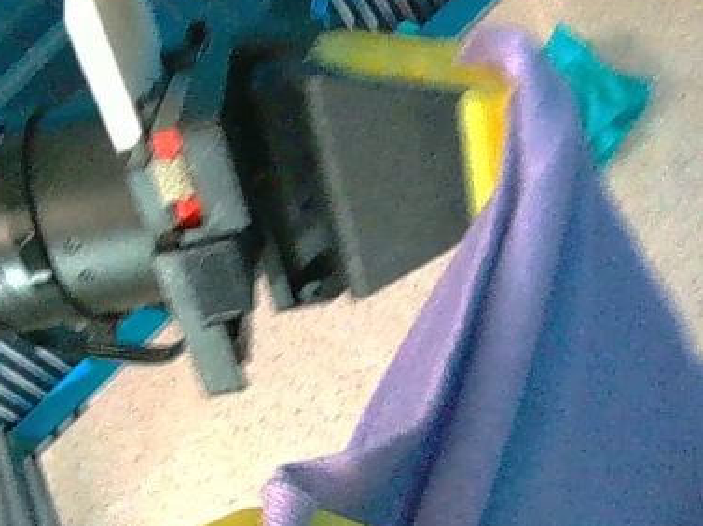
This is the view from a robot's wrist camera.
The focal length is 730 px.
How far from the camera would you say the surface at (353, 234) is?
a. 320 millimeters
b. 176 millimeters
b. 176 millimeters
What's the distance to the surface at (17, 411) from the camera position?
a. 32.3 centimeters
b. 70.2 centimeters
b. 70.2 centimeters
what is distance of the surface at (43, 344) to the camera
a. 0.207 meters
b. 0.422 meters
a. 0.207 meters
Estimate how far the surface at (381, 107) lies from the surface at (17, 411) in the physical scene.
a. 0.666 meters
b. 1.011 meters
a. 0.666 meters
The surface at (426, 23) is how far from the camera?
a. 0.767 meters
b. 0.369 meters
a. 0.767 meters
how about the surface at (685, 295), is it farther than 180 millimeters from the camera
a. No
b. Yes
b. Yes
